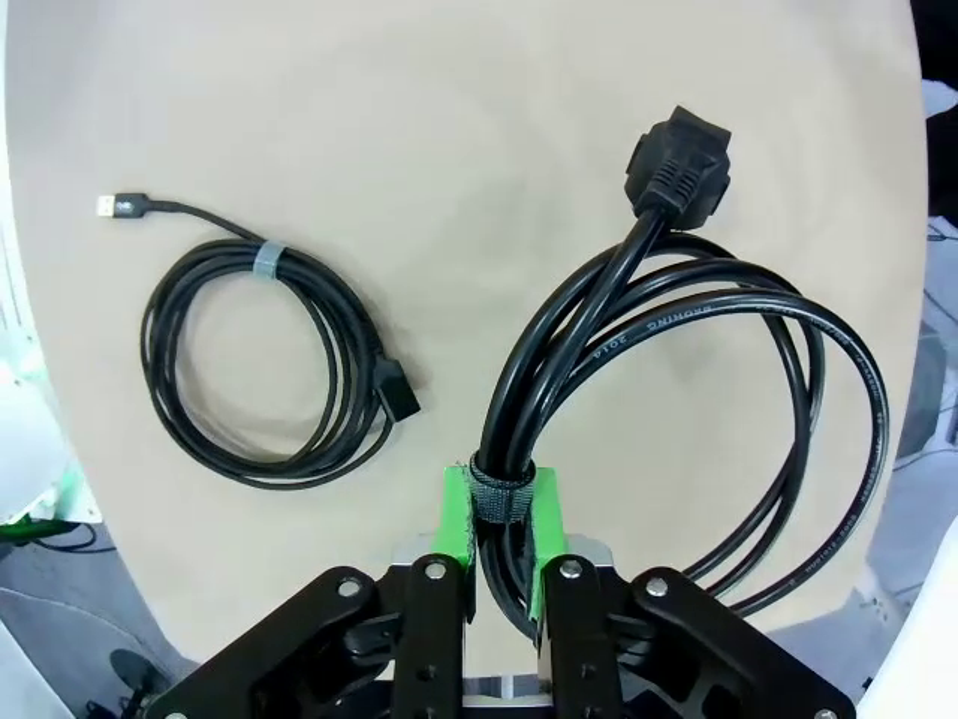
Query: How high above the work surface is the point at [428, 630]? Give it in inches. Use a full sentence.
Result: The point at [428, 630] is 8.0 inches above the work surface.
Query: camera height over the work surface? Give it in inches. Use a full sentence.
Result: The lens's height over the work surface is 10.7 inches.
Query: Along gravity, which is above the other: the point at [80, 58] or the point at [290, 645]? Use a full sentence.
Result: Of the point at [80, 58] and the point at [290, 645], the point at [290, 645] is higher.
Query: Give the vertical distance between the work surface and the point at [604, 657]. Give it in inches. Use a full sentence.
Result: Relative to the work surface, the height of the point at [604, 657] is 8.3 inches.
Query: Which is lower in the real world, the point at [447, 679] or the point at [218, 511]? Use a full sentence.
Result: The one that's lower is the point at [218, 511].
